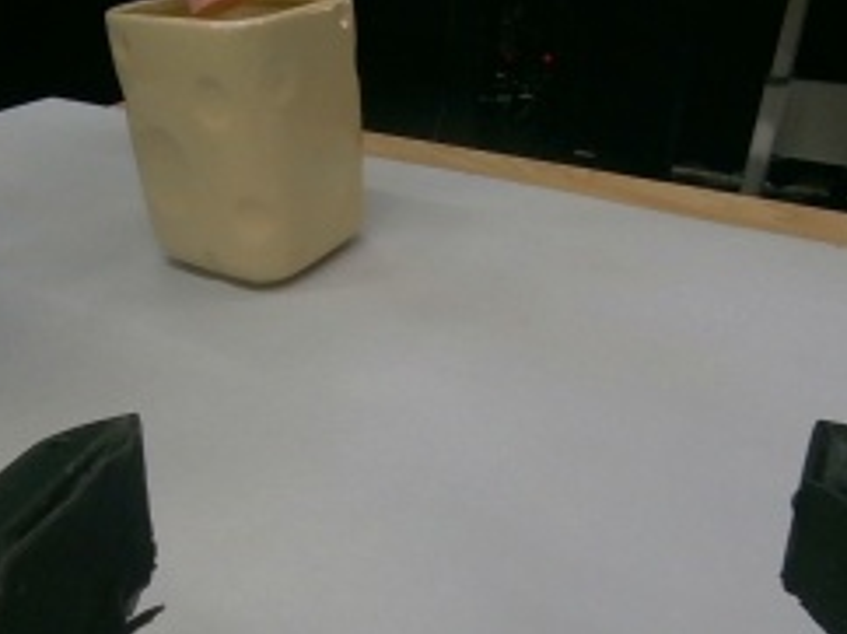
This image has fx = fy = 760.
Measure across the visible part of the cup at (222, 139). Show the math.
Actual span ≈ 9.7 cm
Edges: (136, 143), (359, 134)
Span in pixels = sqrt((359 - 136)^2 + (143 - 134)^2) = 223 px
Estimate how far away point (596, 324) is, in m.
0.310
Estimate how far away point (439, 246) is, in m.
0.372
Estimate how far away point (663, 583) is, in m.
0.204
